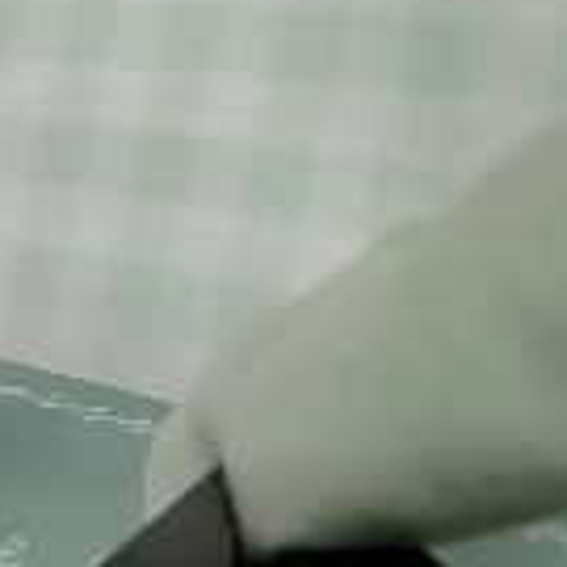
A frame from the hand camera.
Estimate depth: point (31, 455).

62.1 cm

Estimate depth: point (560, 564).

48.5 cm

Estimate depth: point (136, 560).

14.1 cm

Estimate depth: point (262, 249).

54.9 cm

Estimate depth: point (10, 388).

63.1 cm

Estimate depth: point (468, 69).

50.1 cm

